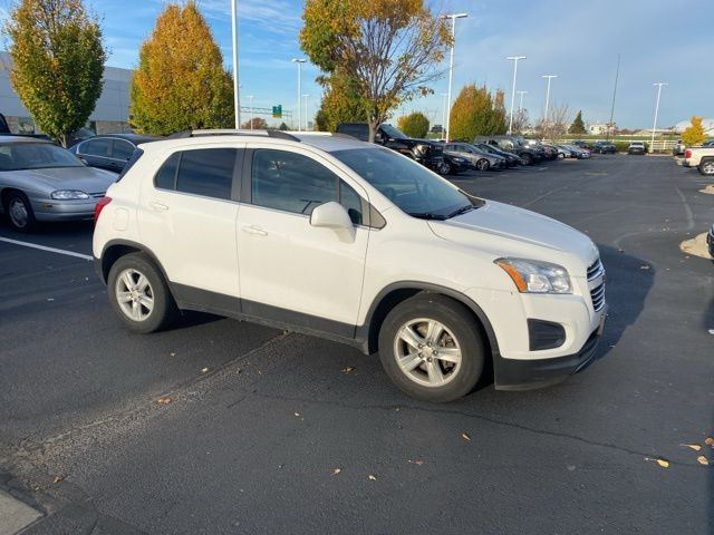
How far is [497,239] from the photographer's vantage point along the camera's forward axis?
3.66m

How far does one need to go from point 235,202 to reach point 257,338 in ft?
4.29

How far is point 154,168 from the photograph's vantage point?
488 cm

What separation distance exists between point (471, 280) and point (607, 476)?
1341 mm

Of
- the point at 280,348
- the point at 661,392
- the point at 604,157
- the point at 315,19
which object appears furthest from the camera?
the point at 604,157

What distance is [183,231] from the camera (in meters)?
4.59

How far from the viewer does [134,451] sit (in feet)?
10.6

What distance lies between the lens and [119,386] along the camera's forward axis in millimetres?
4059

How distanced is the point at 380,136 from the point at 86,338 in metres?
20.2

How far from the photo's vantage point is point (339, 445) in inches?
132

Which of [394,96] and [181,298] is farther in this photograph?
[394,96]

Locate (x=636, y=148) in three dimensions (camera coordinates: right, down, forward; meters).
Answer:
(35.02, -14.89, 69.25)

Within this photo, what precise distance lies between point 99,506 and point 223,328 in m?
2.54

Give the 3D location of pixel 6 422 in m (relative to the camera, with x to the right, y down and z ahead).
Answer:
(-2.25, 1.00, 3.54)

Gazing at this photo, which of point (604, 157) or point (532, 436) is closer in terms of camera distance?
point (532, 436)

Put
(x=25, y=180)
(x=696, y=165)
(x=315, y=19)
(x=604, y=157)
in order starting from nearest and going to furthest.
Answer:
1. (x=25, y=180)
2. (x=315, y=19)
3. (x=696, y=165)
4. (x=604, y=157)

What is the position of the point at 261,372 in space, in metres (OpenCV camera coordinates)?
(-0.74, 0.82, 4.29)

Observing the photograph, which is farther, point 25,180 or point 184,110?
point 184,110

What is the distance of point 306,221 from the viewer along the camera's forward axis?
4.05 metres

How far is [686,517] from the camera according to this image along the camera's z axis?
8.89ft

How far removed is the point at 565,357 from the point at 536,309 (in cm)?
40

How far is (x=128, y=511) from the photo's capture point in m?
2.74

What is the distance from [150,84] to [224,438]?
67.4ft
